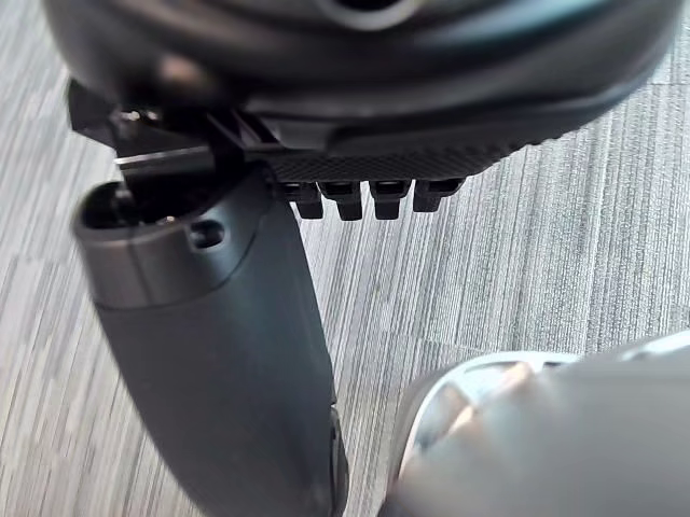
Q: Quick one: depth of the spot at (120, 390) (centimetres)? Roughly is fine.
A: About 69 centimetres.
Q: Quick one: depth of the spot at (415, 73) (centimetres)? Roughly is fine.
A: About 4 centimetres.
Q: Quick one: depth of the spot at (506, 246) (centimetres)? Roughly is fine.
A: About 52 centimetres.
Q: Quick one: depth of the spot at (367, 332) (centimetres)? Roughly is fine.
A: About 56 centimetres.
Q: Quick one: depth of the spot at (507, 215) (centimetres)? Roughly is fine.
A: About 53 centimetres.
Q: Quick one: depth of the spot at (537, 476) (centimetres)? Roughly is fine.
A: About 15 centimetres.
